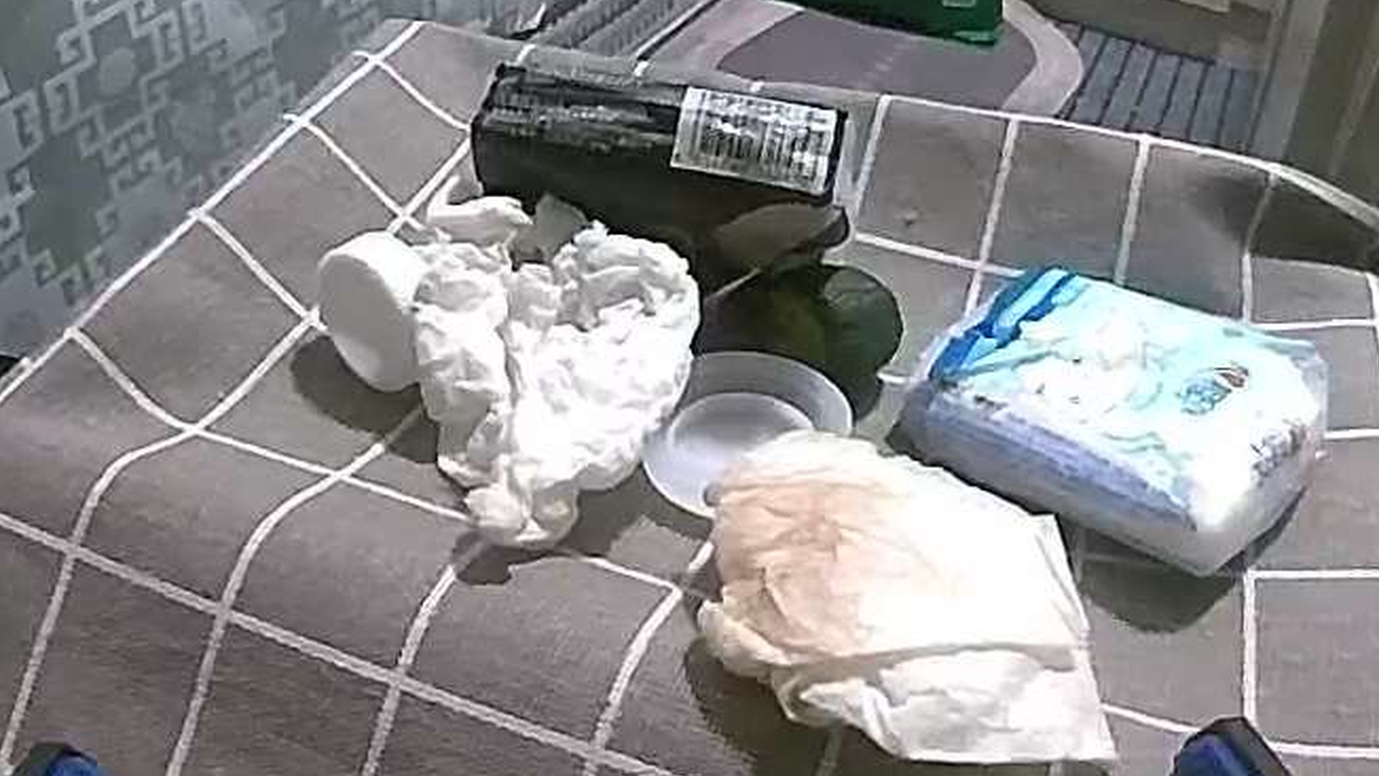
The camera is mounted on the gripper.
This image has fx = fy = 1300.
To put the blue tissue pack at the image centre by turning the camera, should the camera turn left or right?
right
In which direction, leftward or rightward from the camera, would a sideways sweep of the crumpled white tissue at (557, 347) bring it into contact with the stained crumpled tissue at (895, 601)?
rightward
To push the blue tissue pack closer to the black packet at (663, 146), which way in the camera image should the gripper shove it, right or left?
left
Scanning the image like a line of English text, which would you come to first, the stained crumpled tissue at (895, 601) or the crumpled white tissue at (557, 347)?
the crumpled white tissue
